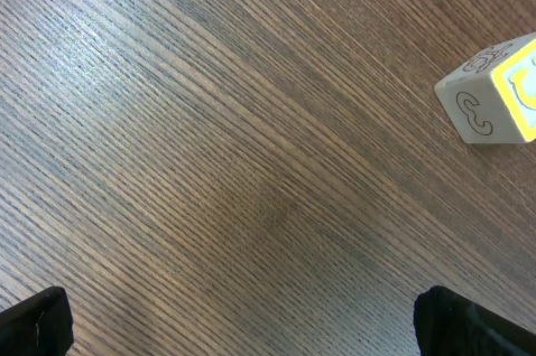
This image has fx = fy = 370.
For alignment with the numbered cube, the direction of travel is right.
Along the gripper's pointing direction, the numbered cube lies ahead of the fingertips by 57 mm.
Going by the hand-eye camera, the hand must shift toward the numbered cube up.
